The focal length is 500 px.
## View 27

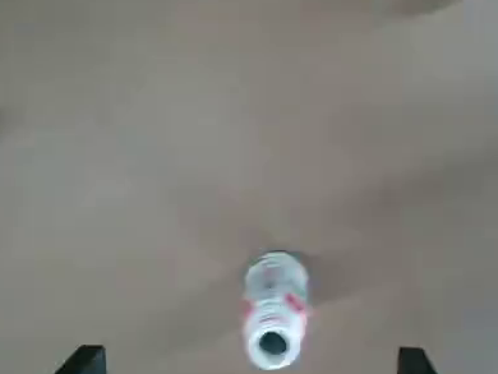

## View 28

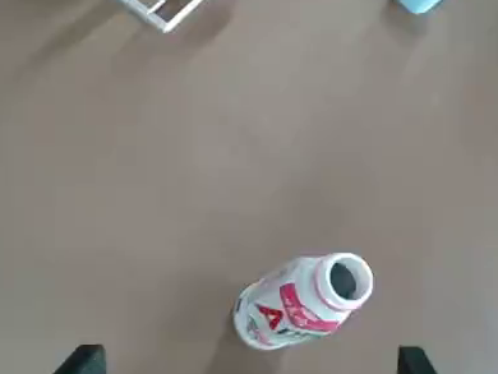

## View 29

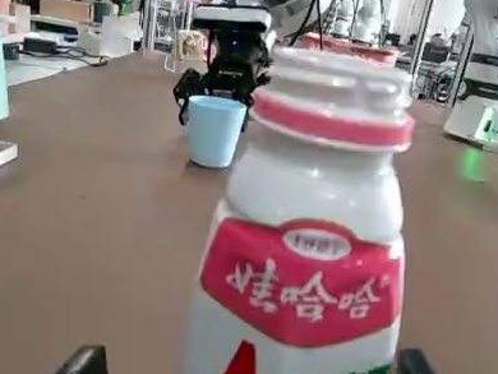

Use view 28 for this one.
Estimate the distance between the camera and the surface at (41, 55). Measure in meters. 0.544m
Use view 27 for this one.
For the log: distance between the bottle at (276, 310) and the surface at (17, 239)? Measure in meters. 0.348m
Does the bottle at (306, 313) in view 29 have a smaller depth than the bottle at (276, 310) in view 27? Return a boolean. true
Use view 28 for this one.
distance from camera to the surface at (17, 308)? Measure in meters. 0.447m
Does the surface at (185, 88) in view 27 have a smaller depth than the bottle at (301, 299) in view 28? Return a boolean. false
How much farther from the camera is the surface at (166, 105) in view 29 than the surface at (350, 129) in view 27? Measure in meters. 0.426m
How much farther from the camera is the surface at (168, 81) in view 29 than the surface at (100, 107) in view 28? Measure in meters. 0.741m
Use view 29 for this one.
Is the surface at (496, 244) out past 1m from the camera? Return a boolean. false
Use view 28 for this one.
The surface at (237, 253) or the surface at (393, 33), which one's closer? the surface at (237, 253)
